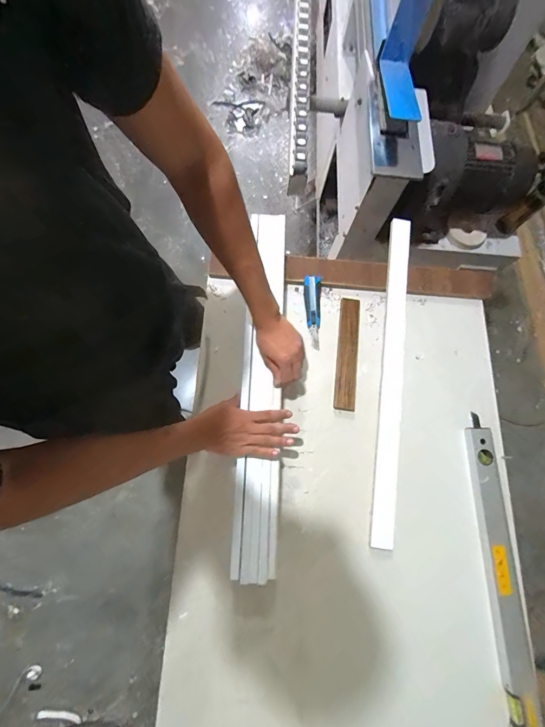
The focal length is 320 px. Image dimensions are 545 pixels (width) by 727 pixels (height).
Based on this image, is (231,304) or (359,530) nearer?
(359,530)

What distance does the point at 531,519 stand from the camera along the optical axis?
1470 millimetres

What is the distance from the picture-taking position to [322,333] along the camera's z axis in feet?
2.438

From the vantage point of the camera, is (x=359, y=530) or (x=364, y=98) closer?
(x=359, y=530)

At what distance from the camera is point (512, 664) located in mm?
582

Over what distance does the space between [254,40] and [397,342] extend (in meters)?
2.494

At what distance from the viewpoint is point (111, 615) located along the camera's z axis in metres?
1.192

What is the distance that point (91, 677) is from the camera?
3.747 feet

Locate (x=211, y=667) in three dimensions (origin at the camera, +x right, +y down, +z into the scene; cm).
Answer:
(-10.7, 53.4, 55.5)

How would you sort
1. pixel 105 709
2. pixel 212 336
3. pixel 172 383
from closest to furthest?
1. pixel 172 383
2. pixel 212 336
3. pixel 105 709

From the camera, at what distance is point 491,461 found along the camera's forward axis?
67.7 cm

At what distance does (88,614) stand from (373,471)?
50.78 inches

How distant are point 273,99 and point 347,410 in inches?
85.45

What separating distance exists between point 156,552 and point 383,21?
6.126 ft

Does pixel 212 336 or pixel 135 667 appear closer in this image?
pixel 212 336

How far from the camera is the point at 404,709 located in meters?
0.610

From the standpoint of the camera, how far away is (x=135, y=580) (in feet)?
3.937

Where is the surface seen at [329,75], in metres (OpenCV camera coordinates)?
(0.278, -1.403, 1.537)

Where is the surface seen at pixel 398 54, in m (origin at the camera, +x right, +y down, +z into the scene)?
(0.352, -0.859, 0.878)

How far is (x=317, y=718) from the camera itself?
0.585 meters

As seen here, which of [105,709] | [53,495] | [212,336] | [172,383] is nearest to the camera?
[53,495]

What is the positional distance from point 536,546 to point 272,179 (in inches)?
91.46

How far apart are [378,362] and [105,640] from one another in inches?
56.15
